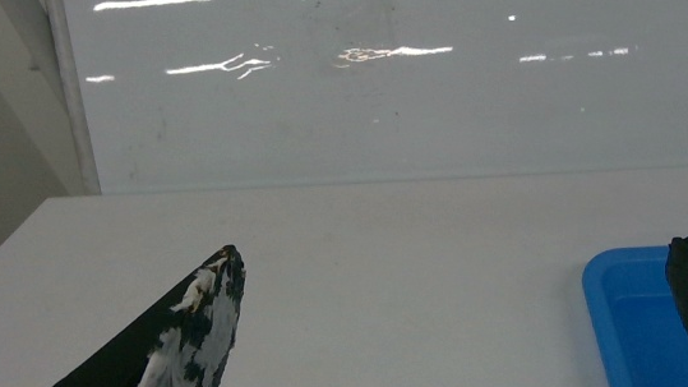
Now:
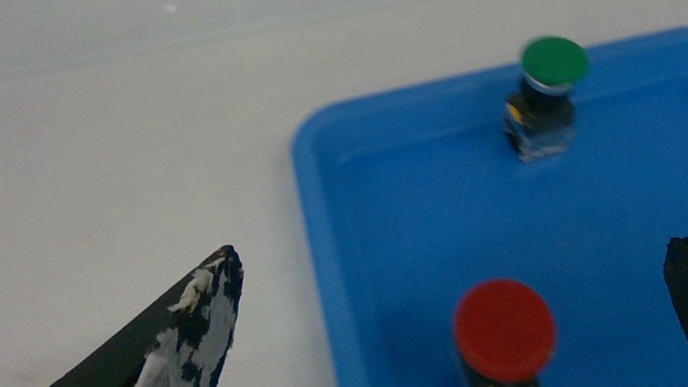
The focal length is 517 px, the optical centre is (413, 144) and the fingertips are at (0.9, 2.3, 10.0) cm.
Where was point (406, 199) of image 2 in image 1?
[681, 347]
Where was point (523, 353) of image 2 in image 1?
out of view
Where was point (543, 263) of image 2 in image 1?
out of view
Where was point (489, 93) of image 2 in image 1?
out of view
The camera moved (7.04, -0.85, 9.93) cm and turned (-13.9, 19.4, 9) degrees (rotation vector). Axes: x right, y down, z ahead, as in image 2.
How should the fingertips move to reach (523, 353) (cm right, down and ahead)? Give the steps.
In image 1: out of view, so can't triangulate
Estimated depth ≈ 19.0 cm
Right of the camera = (x - centre x) · depth / focal length = (523 - 413) · 19.0 / 517 = 4.0 cm
Down from the camera = (y - centre y) · depth / focal length = (353 - 144) · 19.0 / 517 = 7.7 cm
From the fingertips = (right, down, depth) - fingertips = (4.0, 7.7, 19.0) - (0.9, 2.3, 10.0) = (3.1, 5.4, 9.0) cm
Would the fingertips close on that exact spot? no
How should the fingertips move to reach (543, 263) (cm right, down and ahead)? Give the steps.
In image 1: out of view, so can't triangulate
Estimated depth ≈ 29.5 cm
Right of the camera = (x - centre x) · depth / focal length = (543 - 413) · 29.5 / 517 = 7.4 cm
Down from the camera = (y - centre y) · depth / focal length = (263 - 144) · 29.5 / 517 = 6.8 cm
From the fingertips = (right, down, depth) - fingertips = (7.4, 6.8, 29.5) - (0.9, 2.3, 10.0) = (6.5, 4.5, 19.5) cm
Would the fingertips close on that exact spot? no
